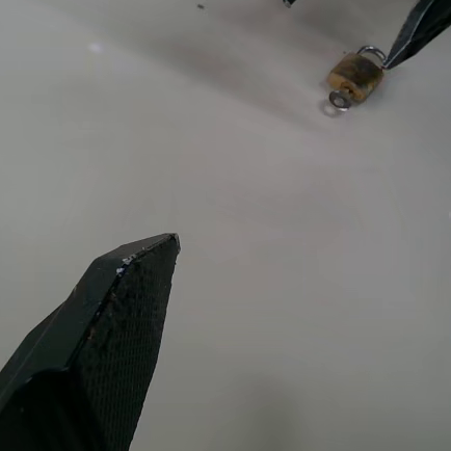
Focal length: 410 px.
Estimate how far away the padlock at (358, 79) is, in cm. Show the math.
True size ≈ 2.3 cm
Edge pixels: (339, 62), (372, 92)
Apparent size = √((372 − 339)² + (92 − 62)²) = 45 px
Distance from the camera = focal length × true size ÷ apparent size = 410 × 2.3 ÷ 45 = 21.0 cm
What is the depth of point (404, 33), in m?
0.16
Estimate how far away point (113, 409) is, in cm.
6.5
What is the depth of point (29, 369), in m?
0.06
